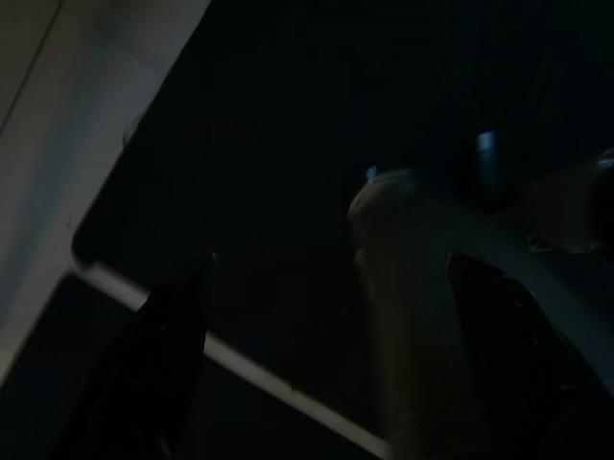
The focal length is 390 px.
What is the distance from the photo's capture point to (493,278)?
0.296ft
